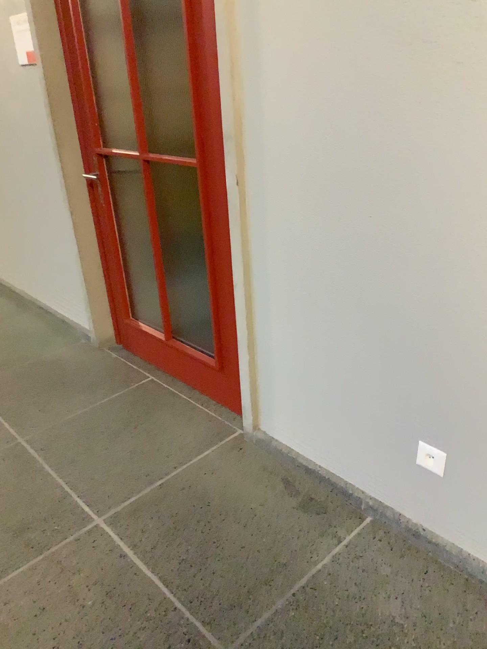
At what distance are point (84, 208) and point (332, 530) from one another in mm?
1952

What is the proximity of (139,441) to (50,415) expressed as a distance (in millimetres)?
503

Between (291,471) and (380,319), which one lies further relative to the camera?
(291,471)

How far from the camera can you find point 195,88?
1865 millimetres

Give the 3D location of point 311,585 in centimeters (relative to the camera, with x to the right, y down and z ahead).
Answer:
(21, 80, 162)

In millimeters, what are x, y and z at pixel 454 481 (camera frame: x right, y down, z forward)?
(617, 479, 1572)

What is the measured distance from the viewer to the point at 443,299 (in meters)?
1.39

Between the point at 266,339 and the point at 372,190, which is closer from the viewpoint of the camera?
the point at 372,190

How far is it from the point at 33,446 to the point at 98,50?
1.74m

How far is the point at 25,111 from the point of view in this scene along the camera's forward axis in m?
2.95

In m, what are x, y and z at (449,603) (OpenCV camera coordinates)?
(0.59, 0.82, 1.54)

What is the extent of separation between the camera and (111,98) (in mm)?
2457

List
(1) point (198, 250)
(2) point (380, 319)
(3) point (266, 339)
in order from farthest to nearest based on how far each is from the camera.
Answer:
(1) point (198, 250) → (3) point (266, 339) → (2) point (380, 319)

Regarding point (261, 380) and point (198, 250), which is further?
point (198, 250)

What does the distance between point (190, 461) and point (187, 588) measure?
586 millimetres

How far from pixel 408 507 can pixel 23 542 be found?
50.9 inches

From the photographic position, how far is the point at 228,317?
222 cm

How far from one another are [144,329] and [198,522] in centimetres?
122

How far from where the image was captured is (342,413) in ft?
5.98

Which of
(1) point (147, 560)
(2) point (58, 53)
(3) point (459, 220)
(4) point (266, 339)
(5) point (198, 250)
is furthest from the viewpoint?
(5) point (198, 250)

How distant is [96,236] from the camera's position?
283 cm

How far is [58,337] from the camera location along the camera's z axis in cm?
330

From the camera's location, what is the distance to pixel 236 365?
226 cm
